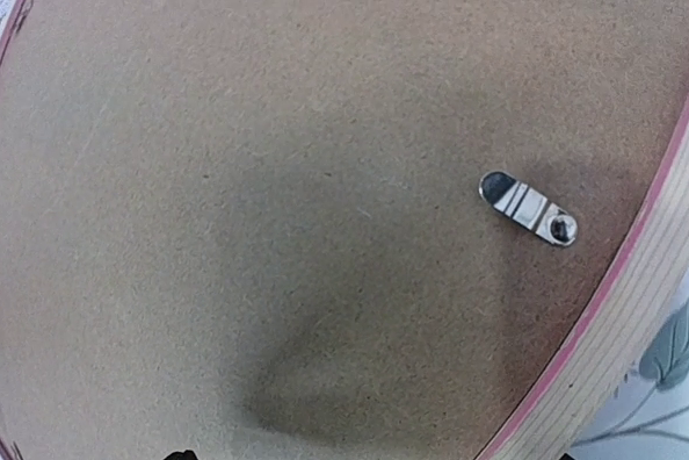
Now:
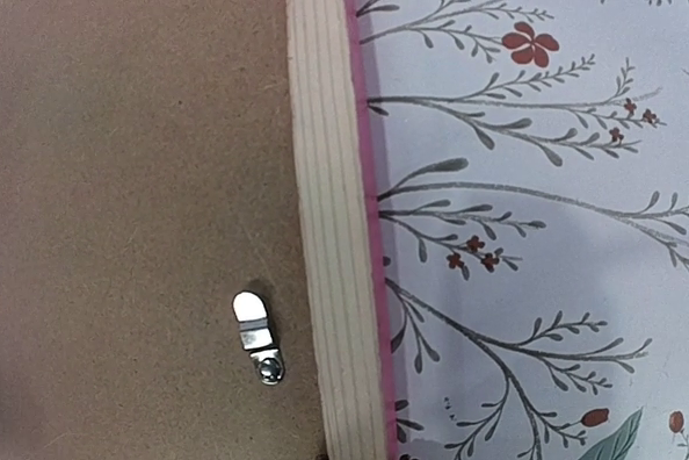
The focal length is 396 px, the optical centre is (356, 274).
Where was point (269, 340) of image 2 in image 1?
moved
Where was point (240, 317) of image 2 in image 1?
moved
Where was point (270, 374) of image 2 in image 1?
moved
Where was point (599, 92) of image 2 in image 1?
out of view
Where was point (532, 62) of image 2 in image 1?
out of view
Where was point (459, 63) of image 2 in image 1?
out of view
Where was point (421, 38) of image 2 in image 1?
out of view
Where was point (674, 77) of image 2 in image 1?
out of view
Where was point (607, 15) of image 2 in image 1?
out of view
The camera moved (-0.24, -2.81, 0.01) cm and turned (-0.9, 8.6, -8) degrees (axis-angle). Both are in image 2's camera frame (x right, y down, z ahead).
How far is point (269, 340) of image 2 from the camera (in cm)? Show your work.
Match in image 1: it moved, so can't triangulate
Depth by eye ≈ 9.2 cm
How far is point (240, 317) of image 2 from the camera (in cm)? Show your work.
Match in image 1: it moved, so can't triangulate
Depth by eye ≈ 9.2 cm
